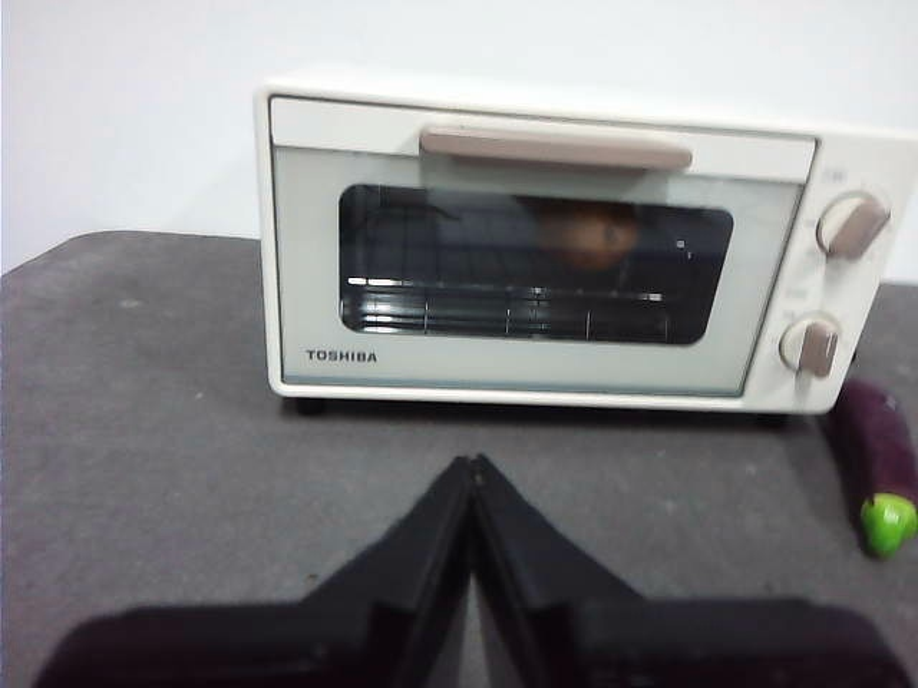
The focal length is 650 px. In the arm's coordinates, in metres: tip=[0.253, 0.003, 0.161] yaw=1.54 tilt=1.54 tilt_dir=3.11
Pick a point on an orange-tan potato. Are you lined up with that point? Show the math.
Orange-tan potato: pixel (585, 234)
Spot straight below the gripper: below the picture
Offset right in the picture ≈ 0.065 m
Offset up in the picture ≈ 0.261 m
Picture right, in the arm's axes = (cos(yaw), sin(yaw)) = (cos(1.54), sin(1.54)) = (0.031, 1.000)
Picture up, in the arm's axes = (-sin(yaw), cos(yaw)) = (-1.000, 0.031)
Move = offset right × picture right + offset up × picture up = 0.065 × (0.031, 1.000) + 0.261 × (-1.000, 0.031) = (-0.259, 0.073) m
Goal = tip + move = (0.253, 0.003) + (-0.259, 0.073) = (-0.006, 0.076) m
Length of the move = √((-0.259)² + 0.073²) = 0.269 m
Lined up (within 0.02 m)? 0.269 ≥ 0.02, so no
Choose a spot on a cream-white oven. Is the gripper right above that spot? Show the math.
Cream-white oven: pixel (545, 237)
Spot straight below the gripper: below the picture
Offset right in the picture ≈ 0.042 m
Offset up in the picture ≈ 0.259 m
Picture right, in the arm's axes = (cos(yaw), sin(yaw)) = (cos(1.54), sin(1.54)) = (0.031, 1.000)
Picture up, in the arm's axes = (-sin(yaw), cos(yaw)) = (-1.000, 0.031)
Move = offset right × picture right + offset up × picture up = 0.042 × (0.031, 1.000) + 0.259 × (-1.000, 0.031) = (-0.258, 0.050) m
Goal = tip + move = (0.253, 0.003) + (-0.258, 0.050) = (-0.005, 0.053) m
Length of the move = √((-0.258)² + 0.050²) = 0.263 m
Lined up (within 0.02 m)? 0.263 ≥ 0.02, so no
